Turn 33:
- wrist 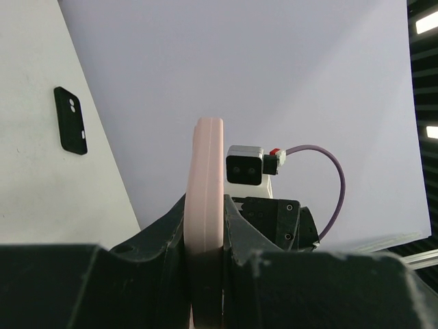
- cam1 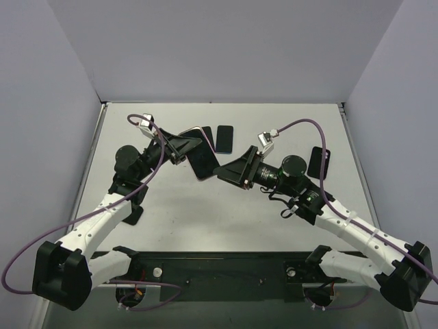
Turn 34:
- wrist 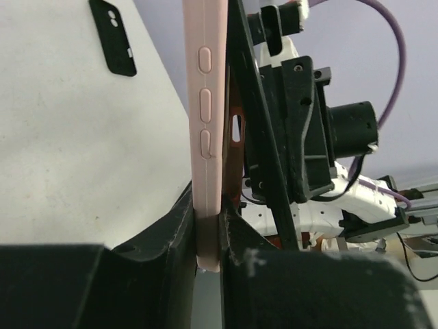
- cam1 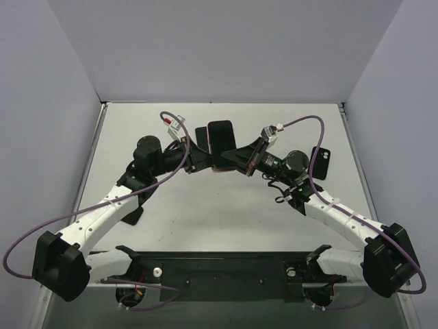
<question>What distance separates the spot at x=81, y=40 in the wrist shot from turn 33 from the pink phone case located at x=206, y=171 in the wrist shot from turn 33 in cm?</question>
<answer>84.4</answer>
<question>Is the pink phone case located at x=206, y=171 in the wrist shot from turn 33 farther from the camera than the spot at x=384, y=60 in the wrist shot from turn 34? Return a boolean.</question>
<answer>false</answer>
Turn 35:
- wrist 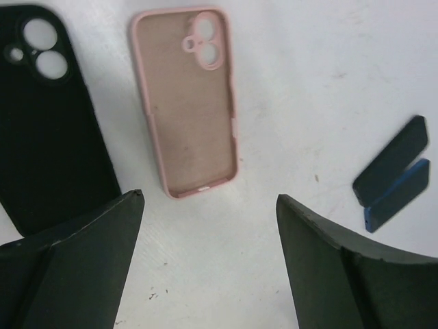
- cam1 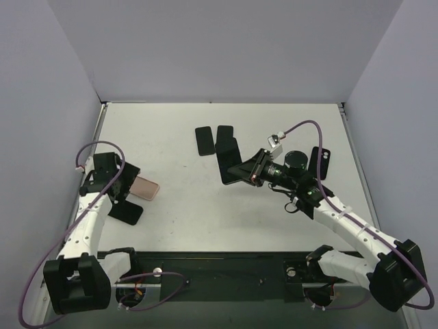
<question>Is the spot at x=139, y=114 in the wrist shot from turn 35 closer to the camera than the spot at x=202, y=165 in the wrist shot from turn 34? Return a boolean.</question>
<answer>false</answer>
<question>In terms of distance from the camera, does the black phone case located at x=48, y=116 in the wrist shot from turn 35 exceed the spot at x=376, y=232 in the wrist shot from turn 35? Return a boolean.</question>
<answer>false</answer>
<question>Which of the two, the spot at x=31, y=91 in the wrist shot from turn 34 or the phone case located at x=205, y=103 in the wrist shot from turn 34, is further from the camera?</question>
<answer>spot at x=31, y=91 in the wrist shot from turn 34</answer>
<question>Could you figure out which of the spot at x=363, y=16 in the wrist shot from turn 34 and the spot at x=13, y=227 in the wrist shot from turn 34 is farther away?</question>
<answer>spot at x=363, y=16 in the wrist shot from turn 34</answer>
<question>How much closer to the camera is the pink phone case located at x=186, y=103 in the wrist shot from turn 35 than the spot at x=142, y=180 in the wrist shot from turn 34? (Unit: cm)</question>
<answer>30.4</answer>
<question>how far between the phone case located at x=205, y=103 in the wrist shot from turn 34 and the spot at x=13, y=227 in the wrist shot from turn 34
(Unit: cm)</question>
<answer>33.9</answer>
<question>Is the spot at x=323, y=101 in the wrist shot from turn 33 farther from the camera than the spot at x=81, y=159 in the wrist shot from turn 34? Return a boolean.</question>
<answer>true</answer>
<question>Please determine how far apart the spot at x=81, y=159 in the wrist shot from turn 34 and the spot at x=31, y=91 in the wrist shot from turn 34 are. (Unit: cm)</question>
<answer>11.4</answer>
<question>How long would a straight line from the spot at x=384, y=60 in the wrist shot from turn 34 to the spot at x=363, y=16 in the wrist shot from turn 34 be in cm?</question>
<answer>11.7</answer>
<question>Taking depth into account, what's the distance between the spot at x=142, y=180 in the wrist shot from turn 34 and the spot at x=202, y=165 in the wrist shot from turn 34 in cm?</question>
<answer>45.1</answer>
